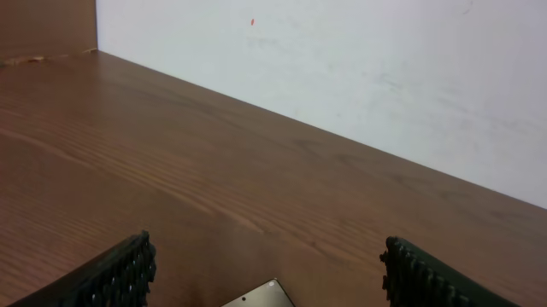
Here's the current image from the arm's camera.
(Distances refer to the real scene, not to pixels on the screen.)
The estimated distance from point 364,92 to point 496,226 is 0.34m.
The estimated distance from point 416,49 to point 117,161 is 0.54m.
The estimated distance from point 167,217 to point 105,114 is 0.24m.
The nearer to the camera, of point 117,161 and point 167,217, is point 167,217.
